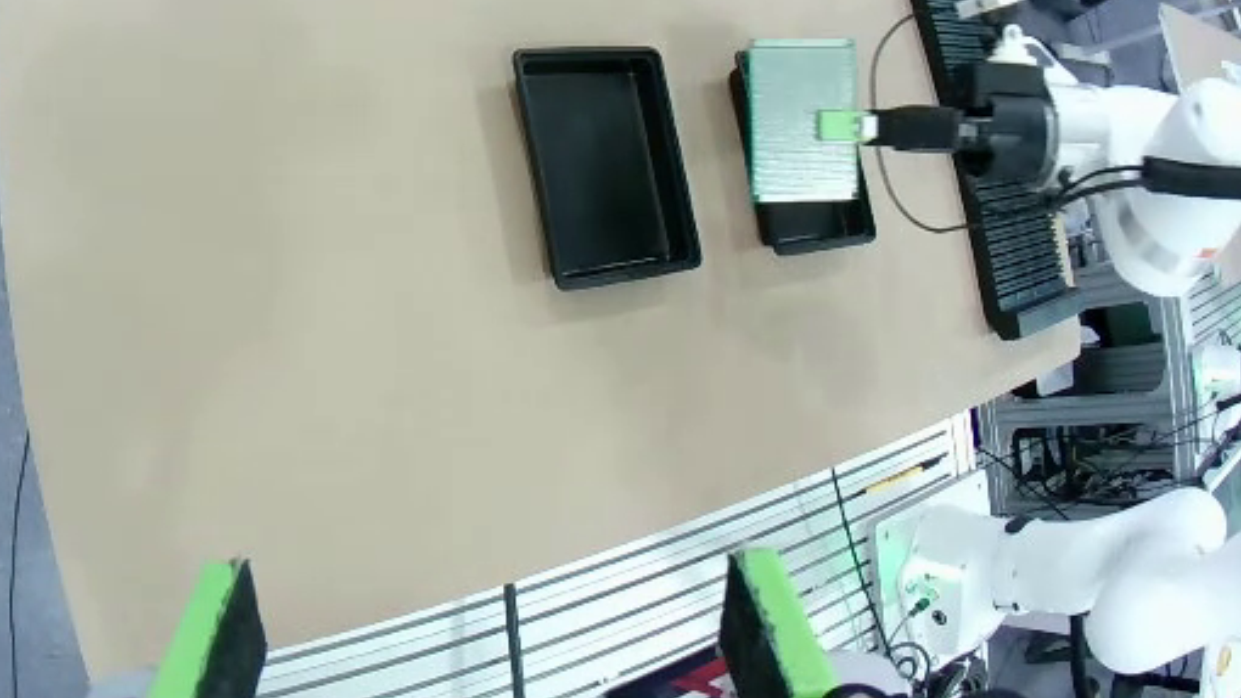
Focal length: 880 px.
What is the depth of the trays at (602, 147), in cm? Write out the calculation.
Actual span ~ 19.1 cm
Edges: (584, 47), (628, 281)
Span in pixels = sqrt((628 - 584)**2 + (281 - 47)**2) = 238 px
Depth = focal length * actual span / span in pixels = 880 * 19.1 / 238 = 70.6 cm
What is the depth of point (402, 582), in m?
0.60
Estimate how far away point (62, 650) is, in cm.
123.7
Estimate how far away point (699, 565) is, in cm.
87.1
